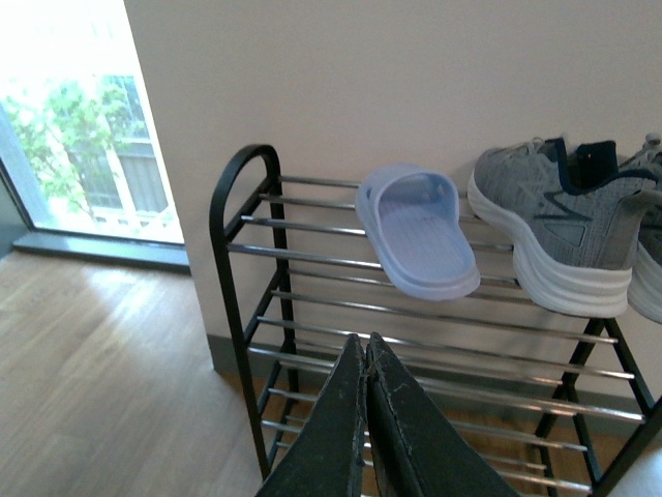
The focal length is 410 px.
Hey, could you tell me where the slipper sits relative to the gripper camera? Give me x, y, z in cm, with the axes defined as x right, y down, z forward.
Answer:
(8.6, -5.4, 46.0)
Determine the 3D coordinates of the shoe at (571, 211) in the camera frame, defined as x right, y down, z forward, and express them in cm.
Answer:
(18.2, -3.1, 31.0)
